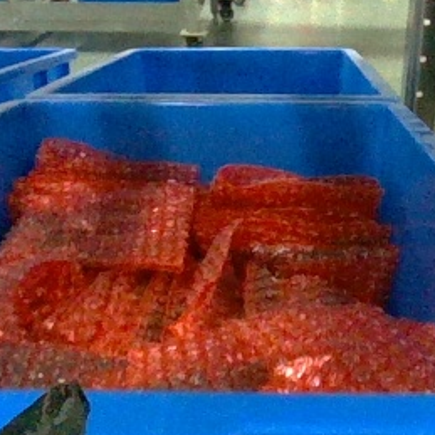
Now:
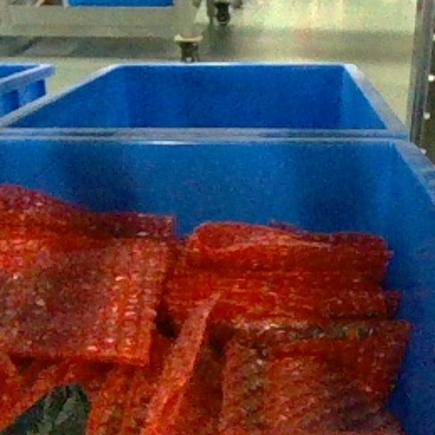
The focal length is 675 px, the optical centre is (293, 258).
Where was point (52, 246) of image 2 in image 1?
[96, 187]
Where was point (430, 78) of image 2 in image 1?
[422, 59]
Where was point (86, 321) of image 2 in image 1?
[131, 240]
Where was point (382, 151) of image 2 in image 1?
[377, 111]
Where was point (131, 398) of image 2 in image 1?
[170, 298]
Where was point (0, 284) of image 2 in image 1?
[55, 216]
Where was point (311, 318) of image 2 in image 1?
[316, 243]
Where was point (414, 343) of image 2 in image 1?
[401, 263]
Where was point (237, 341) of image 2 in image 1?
[254, 262]
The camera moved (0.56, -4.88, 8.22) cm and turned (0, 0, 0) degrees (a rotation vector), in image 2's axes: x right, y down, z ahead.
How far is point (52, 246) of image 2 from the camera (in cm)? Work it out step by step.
Same point in image 1: (96, 187)
Lens distortion: small
Corrected for the turn = (96, 187) rotated by (0, 0, 0) degrees = (96, 187)
Parallax in y = 187 - 246 = -59 px
Pixels from centre = 187 - 258 = -71 px
Depth = (focal length · move down - pixels from centre · move ahead) / parallax = (675 · (-4.88) - (-71) · 8.22) / (-59) = (-3294 - (-583.62)) / (-59) = -2710.38 / (-59) = 45.9 cm
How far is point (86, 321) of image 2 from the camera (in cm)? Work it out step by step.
Same point in image 1: (131, 240)
Lens distortion: small
Corrected for the turn = (131, 240) rotated by (0, 0, 0) degrees = (131, 240)
Parallax in y = 240 - 321 = -81 px
Pixels from centre = 240 - 258 = -18 px
Depth = (focal length · move down - pixels from centre · move ahead) / parallax = (675 · (-4.88) - (-18) · 8.22) / (-81) = (-3294 - (-147.96)) / (-81) = -3146.04 / (-81) = 38.8 cm
